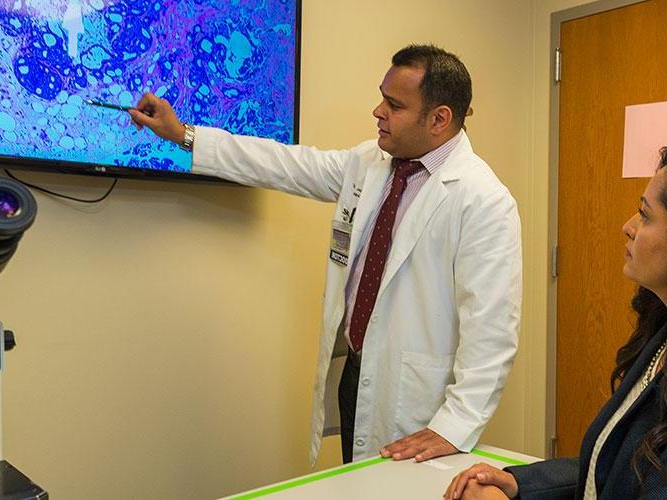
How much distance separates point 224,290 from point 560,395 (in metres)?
1.66

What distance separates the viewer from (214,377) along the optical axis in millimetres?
2148

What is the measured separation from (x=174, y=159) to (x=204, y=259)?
320 millimetres

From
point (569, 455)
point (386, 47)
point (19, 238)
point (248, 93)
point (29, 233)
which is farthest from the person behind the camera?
point (569, 455)

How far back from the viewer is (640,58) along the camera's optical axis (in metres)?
2.89

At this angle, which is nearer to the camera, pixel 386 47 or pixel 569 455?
pixel 386 47

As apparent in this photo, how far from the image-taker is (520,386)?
3228mm

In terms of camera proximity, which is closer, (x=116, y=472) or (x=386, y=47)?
(x=116, y=472)

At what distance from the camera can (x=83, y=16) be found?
173cm

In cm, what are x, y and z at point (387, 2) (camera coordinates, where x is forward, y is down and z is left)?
(261, -87, -19)

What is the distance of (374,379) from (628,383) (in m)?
0.74

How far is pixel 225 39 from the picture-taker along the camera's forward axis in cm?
203

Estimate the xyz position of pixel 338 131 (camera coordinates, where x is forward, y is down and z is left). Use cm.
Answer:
(246, -39, -2)

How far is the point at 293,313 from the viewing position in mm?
2347

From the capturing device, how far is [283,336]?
2.32 m

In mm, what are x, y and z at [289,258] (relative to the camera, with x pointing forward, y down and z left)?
(2330, 27, 140)

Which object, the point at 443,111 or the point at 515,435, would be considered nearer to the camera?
the point at 443,111

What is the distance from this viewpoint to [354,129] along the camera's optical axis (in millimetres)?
2508

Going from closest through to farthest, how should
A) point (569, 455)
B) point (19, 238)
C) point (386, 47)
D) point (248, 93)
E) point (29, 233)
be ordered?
point (19, 238) < point (29, 233) < point (248, 93) < point (386, 47) < point (569, 455)

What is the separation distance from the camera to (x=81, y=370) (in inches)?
73.1

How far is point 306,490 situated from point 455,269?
29.0 inches

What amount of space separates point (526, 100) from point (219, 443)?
1.98m

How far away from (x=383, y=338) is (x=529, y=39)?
1.91m
